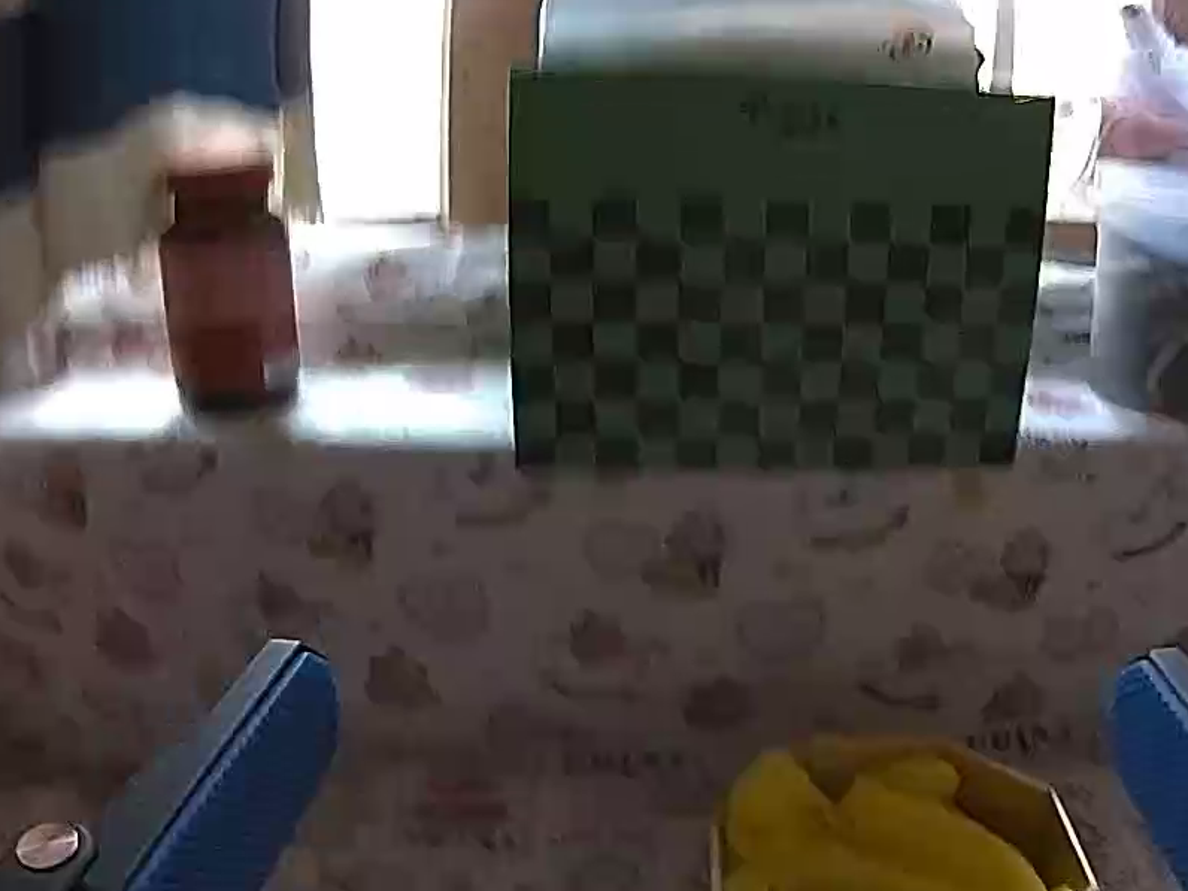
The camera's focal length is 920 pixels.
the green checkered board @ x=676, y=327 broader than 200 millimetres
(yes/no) No.
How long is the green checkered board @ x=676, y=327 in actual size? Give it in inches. Around 6.8 inches.
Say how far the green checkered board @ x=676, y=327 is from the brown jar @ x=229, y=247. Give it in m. Around 0.184 metres.
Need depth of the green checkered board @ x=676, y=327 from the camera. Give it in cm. Around 28.9 centimetres.
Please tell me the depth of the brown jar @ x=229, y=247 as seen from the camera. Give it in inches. Around 12.6 inches.
